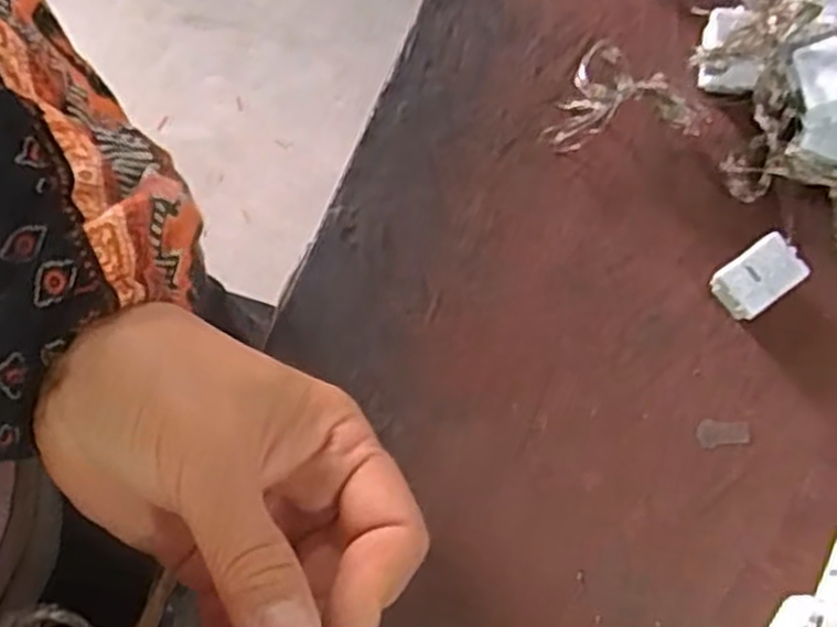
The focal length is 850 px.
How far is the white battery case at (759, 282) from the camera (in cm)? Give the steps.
Endpoints: (721, 306), (796, 249)
Real size ≈ 3.3 cm
Size in the image = sqrt((796 - 721)^2 + (306 - 249)^2) = 94 px
Distance = focal length * real size / size in the image = 850 * 3.3 / 94 = 29.8 cm
